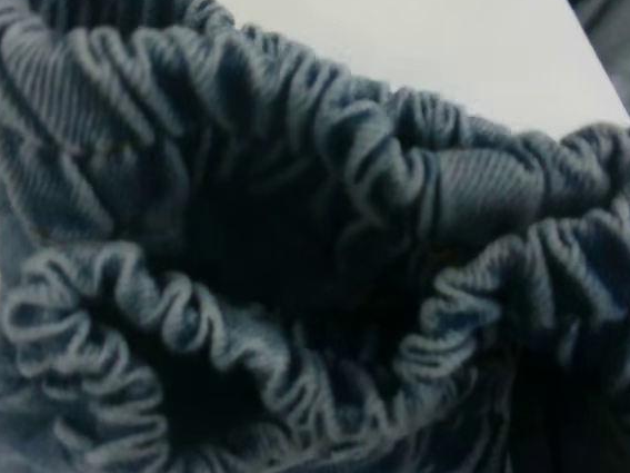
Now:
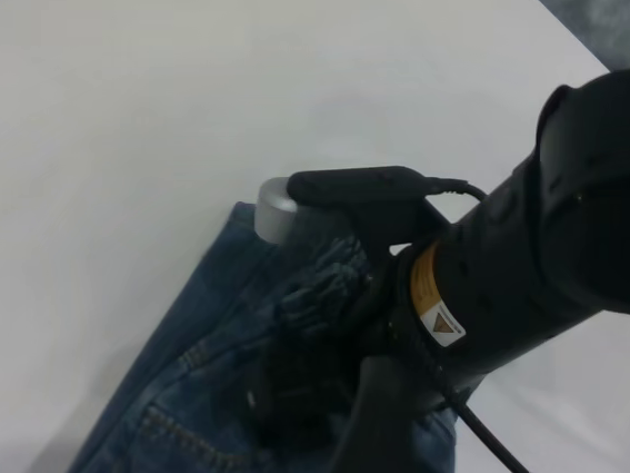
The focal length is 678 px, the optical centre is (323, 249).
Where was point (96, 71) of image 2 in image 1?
[319, 16]
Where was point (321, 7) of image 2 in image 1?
[515, 46]
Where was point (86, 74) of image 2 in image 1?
[311, 14]
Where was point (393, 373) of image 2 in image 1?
on the gripper
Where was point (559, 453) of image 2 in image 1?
out of view
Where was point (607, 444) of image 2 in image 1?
out of view
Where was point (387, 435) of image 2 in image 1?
on the gripper
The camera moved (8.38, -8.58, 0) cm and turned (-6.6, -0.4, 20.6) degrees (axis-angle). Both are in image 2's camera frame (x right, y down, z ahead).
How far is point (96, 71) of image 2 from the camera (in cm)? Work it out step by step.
Match in image 1: (319, 16)
Lens distortion: small
With the camera's turn undone = (319, 16) rotated by (6.6, 0.4, -20.6) degrees = (224, -57)
Parallax in x = 224 − 96 = 128 px
Pixels from centre = 224 − 323 = -99 px
Depth = (focal length × move right − pixels from centre × move ahead) / parallax = (678 × 8.38 − (-99) × 0) / 128 = (5681.64 − 0) / 128 = 5681.64 / 128 = 44.4 cm
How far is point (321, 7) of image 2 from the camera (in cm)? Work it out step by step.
Match in image 1: (515, 46)
Lens distortion: small
With the camera's turn undone = (515, 46) rotated by (6.6, 0.4, -20.6) degrees = (427, -101)
Parallax in y = -101 − 7 = -108 px
Pixels from centre = -101 − 249 = -350 px
Depth = (focal length × move down − pixels from centre × move ahead) / parallax = (678 × (-8.58) − (-350) × 0) / (-108) = (-5817.24 − 0) / (-108) = -5817.24 / (-108) = 53.9 cm
